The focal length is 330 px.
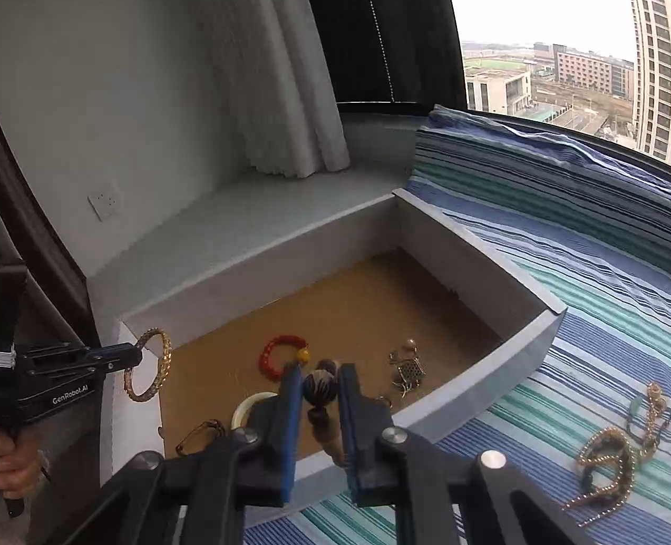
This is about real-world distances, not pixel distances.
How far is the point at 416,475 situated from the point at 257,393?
0.305 metres

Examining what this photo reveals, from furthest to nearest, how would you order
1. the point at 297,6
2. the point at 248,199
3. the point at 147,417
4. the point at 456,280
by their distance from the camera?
the point at 248,199
the point at 297,6
the point at 456,280
the point at 147,417

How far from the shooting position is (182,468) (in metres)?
0.064

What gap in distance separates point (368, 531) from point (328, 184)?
26.05 inches

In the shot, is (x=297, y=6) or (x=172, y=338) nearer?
(x=172, y=338)

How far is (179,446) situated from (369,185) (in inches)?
23.27

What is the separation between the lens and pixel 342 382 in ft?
0.338

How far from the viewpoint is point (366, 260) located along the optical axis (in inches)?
18.68

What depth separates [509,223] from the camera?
0.470 meters

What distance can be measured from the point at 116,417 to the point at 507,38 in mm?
844

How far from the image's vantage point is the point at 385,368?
1.081 ft

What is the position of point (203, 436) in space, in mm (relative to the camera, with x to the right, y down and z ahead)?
(-136, 170, 285)

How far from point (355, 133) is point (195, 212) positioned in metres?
0.458

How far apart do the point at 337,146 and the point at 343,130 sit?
4.2 cm

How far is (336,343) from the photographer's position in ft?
1.208

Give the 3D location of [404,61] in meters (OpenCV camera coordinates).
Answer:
(0.166, -0.496, 0.631)

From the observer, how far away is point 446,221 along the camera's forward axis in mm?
362

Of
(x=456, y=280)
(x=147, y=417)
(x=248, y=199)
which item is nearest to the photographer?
(x=147, y=417)

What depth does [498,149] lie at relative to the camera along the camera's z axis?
489mm

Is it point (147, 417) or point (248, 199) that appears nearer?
point (147, 417)

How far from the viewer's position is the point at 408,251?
46.7 cm

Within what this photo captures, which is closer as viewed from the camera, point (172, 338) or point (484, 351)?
point (484, 351)

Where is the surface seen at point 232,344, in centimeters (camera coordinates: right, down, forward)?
(-13.3, 9.3, 39.7)
